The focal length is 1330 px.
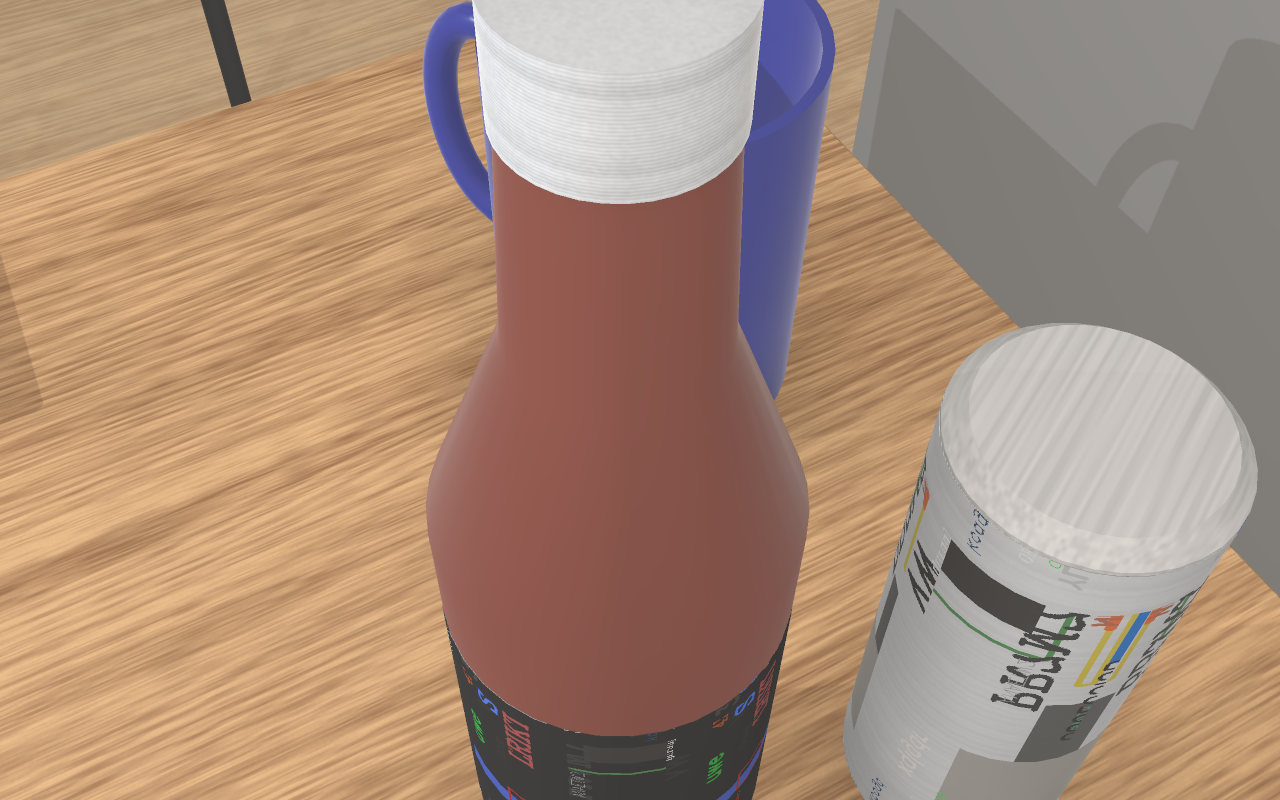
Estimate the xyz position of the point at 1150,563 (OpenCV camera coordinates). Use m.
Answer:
(0.081, 0.026, 0.210)

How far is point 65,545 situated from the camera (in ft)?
1.188

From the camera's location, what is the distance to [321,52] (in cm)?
192.2

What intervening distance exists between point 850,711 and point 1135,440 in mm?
120

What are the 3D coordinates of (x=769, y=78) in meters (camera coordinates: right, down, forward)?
(0.035, -0.087, 0.359)

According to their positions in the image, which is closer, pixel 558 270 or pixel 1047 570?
pixel 558 270

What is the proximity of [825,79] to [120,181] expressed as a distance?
26.2 centimetres

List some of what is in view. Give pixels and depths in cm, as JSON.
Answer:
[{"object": "can", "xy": [1042, 561], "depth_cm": 21.4}]

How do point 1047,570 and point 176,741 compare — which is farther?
point 176,741

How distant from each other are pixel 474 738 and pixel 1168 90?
374mm

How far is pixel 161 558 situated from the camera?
0.360 meters

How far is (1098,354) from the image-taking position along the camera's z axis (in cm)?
23.3

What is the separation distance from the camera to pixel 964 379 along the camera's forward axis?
23.1 centimetres

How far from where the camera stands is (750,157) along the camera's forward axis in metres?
0.300

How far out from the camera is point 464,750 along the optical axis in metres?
0.327

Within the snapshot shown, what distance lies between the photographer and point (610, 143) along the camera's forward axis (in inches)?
5.24

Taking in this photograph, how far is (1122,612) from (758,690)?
0.202ft

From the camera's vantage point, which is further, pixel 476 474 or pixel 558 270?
pixel 476 474
